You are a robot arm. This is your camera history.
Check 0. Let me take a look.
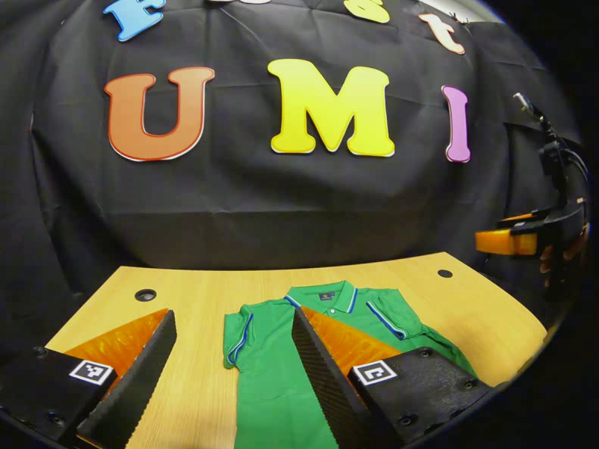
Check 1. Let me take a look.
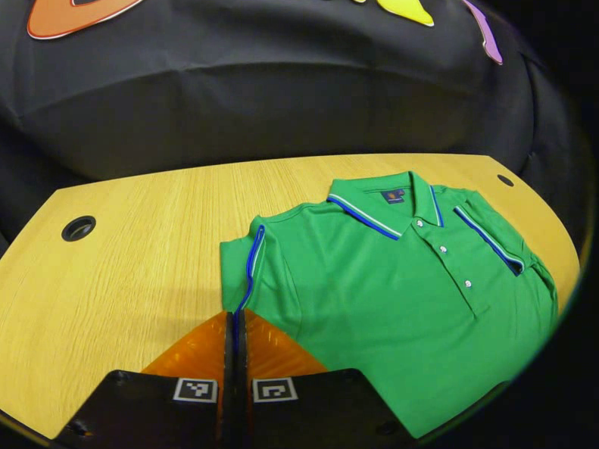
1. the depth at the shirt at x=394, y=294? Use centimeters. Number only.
18.2
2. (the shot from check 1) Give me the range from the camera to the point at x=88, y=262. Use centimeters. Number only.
16.7
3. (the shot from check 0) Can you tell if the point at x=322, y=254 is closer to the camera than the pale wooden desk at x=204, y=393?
no
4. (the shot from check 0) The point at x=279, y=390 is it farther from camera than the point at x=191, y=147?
no
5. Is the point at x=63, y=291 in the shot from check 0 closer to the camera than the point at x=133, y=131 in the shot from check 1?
no
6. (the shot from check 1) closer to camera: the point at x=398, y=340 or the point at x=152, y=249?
point at x=398, y=340
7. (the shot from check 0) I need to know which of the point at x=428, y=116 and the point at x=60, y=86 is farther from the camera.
point at x=428, y=116
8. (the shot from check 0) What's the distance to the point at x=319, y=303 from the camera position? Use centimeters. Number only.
48.7
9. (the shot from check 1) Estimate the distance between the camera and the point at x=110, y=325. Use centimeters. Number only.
12.6
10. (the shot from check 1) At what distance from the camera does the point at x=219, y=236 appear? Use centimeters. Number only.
22.1
